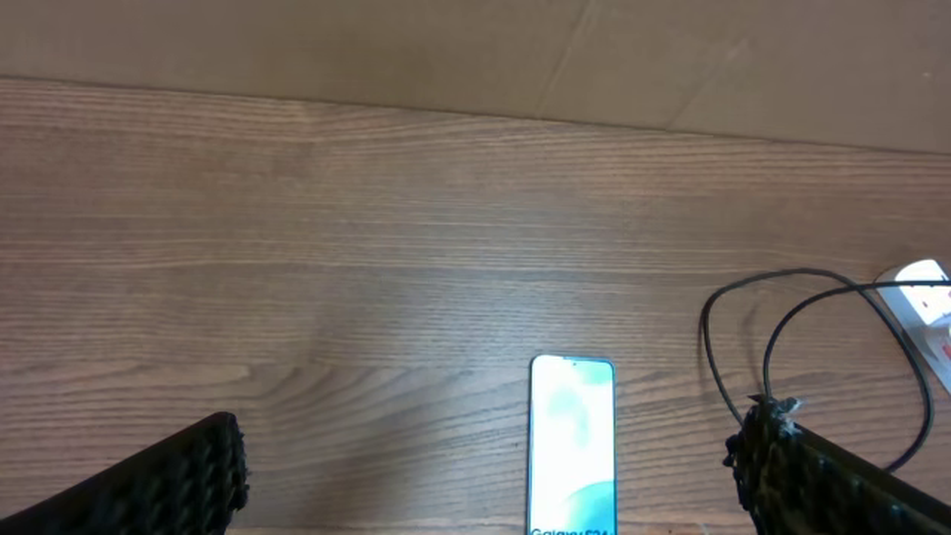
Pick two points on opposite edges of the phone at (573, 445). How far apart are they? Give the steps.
True size ≈ 7.5 cm
Opposite edges: (529, 445), (614, 445)
Size in pixels = 614 − 529 = 85 px
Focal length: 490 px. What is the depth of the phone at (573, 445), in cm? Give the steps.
Depth = focal length × true size ÷ size in pixels = 490 × 7.5 ÷ 85 = 43.2 cm
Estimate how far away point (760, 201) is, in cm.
51.5
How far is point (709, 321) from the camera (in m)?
0.469
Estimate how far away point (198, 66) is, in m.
0.426
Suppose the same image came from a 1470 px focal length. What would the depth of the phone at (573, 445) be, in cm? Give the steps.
Depth = focal length × true size ÷ size in pixels = 1470 × 7.5 ÷ 85 = 129.7 cm
